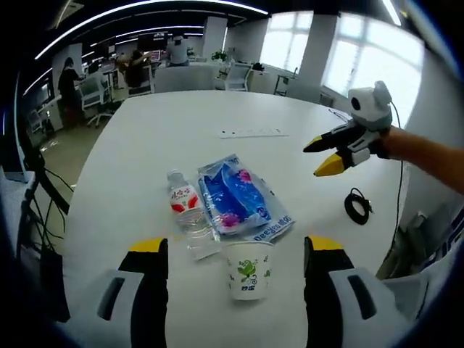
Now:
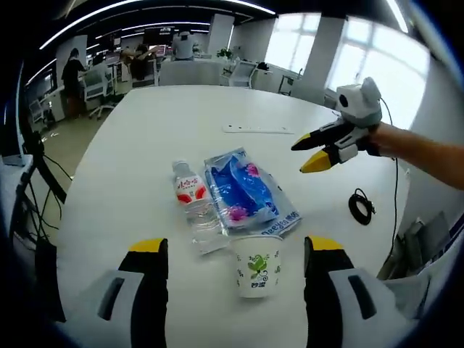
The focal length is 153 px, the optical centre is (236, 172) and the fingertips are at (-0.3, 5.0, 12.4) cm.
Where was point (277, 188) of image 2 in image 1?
[269, 192]
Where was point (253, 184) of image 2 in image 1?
[245, 190]
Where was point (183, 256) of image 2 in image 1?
[178, 261]
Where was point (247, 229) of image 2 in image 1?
[239, 234]
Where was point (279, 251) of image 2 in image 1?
[268, 256]
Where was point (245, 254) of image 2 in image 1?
[235, 260]
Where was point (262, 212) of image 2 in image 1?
[252, 219]
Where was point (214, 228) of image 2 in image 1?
[207, 234]
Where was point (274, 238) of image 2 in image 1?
[263, 243]
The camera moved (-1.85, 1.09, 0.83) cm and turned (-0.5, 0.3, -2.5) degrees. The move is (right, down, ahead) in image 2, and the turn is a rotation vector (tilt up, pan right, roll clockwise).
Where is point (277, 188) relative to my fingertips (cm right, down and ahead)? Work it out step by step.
Same point in image 1: (269, 192)
Lens distortion: small
Without the rotation = (269, 192) rotated by (0.5, -0.3, 2.5) degrees = (267, 192)
Parallax in x = 267 - 277 = -10 px
Pixels from centre = 267 - 236 = 31 px
Depth = (focal length × move right - pixels from centre × move ahead) / parallax = (153 × (-1.85) - 31 × 0.83) / (-10) = (-283.05 - 25.73) / (-10) = -308.78 / (-10) = 30.9 cm
Right of the camera ≈ 8.5 cm
Down from the camera ≈ 3.3 cm
Offset = (right, down, depth) - fingertips = (8.5, 3.3, 30.9) - (-0.3, 5.0, 12.4) = (8.8, -1.7, 18.5) cm
Between the fingers? no
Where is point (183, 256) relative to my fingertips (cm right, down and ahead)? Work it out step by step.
Same point in image 1: (178, 261)
Lens distortion: too large to triangulate
Estimated depth ≈ 19.4 cm
Right of the camera ≈ -8.0 cm
Down from the camera ≈ 12.6 cm
Offset = (right, down, depth) - fingertips = (-8.0, 12.6, 19.4) - (-0.3, 5.0, 12.4) = (-7.7, 7.6, 7.0) cm
Between the fingers? no
